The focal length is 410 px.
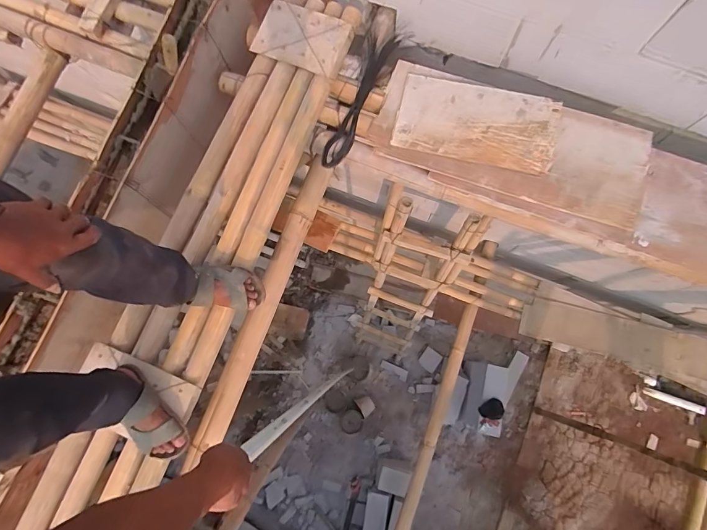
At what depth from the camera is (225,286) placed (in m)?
0.990

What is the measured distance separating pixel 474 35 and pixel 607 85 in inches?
16.96

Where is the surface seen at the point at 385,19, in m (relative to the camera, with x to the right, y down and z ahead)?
(0.106, -0.793, 1.306)

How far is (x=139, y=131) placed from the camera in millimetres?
1106

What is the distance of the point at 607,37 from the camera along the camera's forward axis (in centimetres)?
107.5

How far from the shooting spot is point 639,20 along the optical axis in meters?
1.001

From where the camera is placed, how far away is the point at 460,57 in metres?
1.323

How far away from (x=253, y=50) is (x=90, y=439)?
3.712ft

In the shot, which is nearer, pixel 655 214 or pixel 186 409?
pixel 186 409

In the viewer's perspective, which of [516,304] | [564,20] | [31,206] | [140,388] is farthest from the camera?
[516,304]

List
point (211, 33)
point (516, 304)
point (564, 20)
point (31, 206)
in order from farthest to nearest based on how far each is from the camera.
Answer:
point (516, 304) → point (211, 33) → point (564, 20) → point (31, 206)

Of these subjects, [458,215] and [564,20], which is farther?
[458,215]

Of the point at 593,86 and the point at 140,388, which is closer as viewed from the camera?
the point at 140,388

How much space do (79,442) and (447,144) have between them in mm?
1239

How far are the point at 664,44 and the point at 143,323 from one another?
151.2 cm

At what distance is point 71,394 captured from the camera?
0.742 metres

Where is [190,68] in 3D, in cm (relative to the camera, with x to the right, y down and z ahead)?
(-44.8, -54.1, 111.9)

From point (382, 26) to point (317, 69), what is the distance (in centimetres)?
37.9

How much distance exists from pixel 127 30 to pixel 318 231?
1626 mm

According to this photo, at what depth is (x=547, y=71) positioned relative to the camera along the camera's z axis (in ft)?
4.104

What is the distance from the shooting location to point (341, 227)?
2827 millimetres

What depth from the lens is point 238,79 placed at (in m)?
1.222

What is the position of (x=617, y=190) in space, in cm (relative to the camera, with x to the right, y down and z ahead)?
(72.1, -20.3, 109.4)
